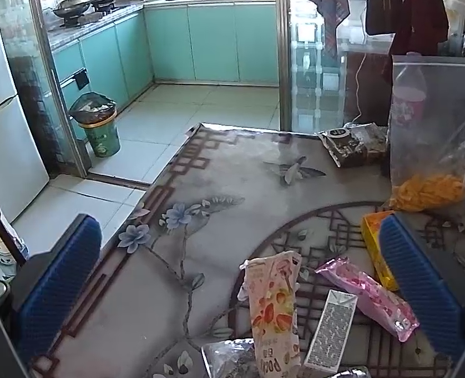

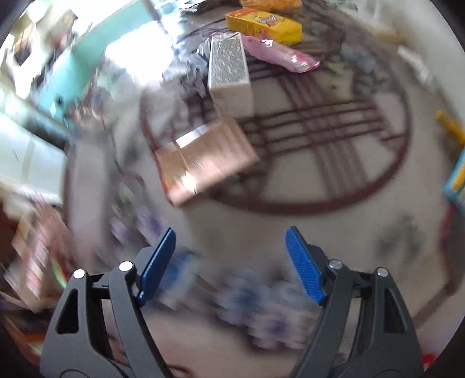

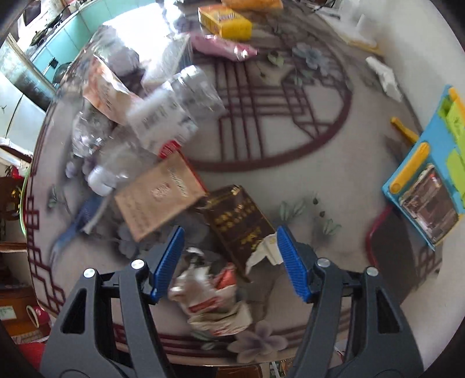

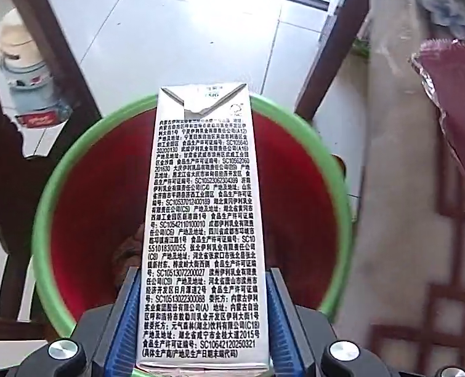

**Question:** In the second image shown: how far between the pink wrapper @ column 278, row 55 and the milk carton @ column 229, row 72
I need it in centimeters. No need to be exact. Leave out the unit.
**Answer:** 8

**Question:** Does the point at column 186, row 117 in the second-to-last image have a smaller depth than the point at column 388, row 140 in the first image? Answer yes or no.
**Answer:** Yes.

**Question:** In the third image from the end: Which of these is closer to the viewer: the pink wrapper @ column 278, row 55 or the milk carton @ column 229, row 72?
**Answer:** milk carton

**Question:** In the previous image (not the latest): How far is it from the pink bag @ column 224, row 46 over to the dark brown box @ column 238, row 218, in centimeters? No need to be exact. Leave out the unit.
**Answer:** 23

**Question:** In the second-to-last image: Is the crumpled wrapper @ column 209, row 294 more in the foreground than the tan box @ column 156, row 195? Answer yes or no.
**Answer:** Yes.

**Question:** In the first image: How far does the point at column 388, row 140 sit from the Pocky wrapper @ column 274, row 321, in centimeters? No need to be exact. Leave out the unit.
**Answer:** 44

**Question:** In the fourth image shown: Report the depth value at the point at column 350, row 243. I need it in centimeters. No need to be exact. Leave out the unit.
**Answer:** 27

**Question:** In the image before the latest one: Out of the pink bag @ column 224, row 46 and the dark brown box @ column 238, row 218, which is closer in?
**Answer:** dark brown box

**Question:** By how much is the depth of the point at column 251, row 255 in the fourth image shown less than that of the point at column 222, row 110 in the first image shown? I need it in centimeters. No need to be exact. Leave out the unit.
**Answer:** 240

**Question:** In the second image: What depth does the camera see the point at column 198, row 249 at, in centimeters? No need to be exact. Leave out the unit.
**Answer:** 16

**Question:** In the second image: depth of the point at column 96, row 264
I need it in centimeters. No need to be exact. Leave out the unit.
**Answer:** 18

